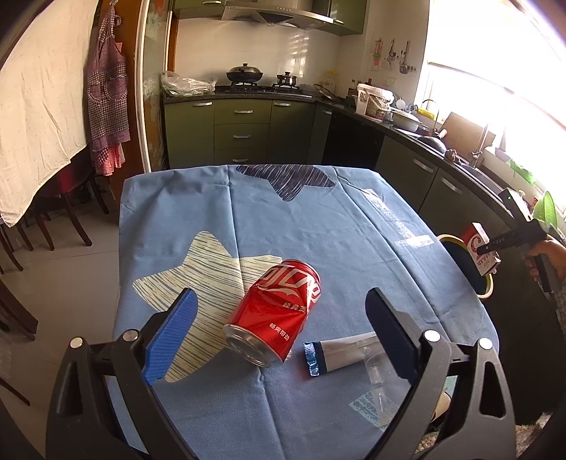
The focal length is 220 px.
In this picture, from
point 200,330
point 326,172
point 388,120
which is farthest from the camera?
point 388,120

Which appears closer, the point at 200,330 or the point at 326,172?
the point at 200,330

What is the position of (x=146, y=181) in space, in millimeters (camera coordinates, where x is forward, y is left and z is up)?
(405, 295, 111)

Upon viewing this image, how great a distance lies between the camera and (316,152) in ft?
5.87

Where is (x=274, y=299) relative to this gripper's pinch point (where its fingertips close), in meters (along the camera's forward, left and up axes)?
(0.074, 0.006, -0.031)

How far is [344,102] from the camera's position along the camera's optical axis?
1.68 meters

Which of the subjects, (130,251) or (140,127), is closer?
(130,251)

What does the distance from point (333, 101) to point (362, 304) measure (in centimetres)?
187.6

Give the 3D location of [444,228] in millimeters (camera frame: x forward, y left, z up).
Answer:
(764, -722, 13)

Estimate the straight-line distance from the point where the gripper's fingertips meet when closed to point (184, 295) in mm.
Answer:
58

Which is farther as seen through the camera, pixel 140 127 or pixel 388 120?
pixel 388 120

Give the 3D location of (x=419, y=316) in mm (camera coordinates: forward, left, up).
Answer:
(250, -198, -121)

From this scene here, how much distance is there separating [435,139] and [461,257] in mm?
795

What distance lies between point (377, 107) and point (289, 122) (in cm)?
81.4

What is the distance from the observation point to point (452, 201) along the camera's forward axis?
0.71 meters

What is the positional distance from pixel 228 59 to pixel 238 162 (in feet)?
3.56

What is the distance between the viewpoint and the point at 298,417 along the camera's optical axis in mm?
153

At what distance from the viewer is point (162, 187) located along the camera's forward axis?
40.9cm

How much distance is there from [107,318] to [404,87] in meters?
2.52

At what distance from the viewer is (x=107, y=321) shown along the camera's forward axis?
0.78 m

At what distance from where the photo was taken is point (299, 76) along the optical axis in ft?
6.09

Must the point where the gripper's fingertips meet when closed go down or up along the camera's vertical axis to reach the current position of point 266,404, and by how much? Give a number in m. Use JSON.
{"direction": "down", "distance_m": 0.132}

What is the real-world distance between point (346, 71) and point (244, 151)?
1.38m

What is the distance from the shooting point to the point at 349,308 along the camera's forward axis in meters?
0.26

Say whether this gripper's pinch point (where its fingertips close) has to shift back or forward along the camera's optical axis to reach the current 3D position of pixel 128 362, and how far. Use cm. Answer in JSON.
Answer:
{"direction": "back", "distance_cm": 8.1}

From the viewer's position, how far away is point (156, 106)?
1.17 m

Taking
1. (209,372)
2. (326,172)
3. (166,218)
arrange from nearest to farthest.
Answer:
(209,372) → (166,218) → (326,172)
